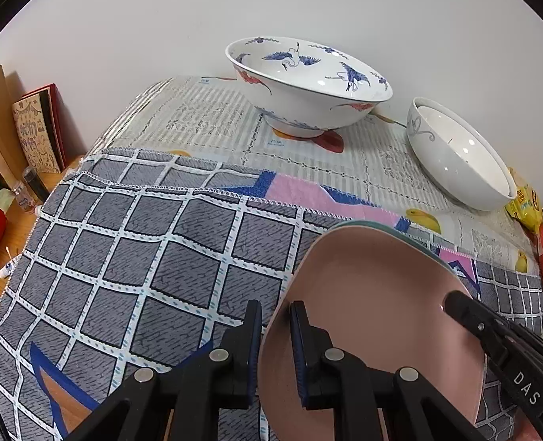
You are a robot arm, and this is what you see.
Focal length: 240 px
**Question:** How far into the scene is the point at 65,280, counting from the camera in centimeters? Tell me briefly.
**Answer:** Close to 12.4 cm.

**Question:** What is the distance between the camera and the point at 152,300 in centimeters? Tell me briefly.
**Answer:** It's roughly 12.0 cm from the lens.

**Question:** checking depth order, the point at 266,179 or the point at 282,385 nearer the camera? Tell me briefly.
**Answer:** The point at 282,385 is the nearer one.

